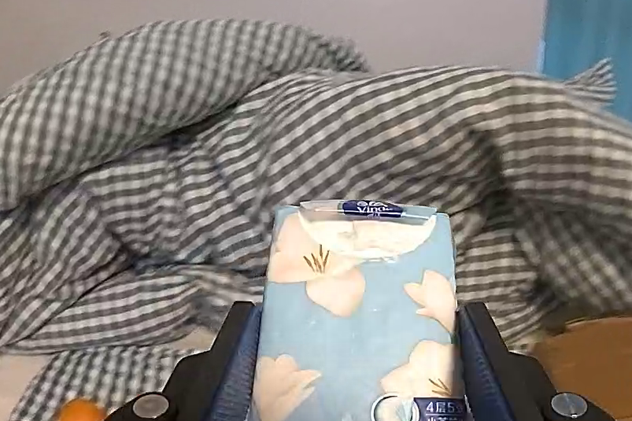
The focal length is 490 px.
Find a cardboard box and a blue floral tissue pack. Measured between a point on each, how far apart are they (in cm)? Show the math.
Cardboard box: at (618, 363), depth: about 42.1 cm
Blue floral tissue pack: at (360, 374), depth: about 10.5 cm
Gap across the image: about 29.7 cm
Depth gap = 42.1 - 10.5 = 31.6 cm
Total distance = sqrt(gap across the image^2 + depth gap^2) = sqrt(29.7^2 + 31.6^2) = 43.4 cm
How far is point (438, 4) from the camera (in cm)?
129.5
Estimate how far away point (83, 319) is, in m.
0.526
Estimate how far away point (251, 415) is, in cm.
9.9
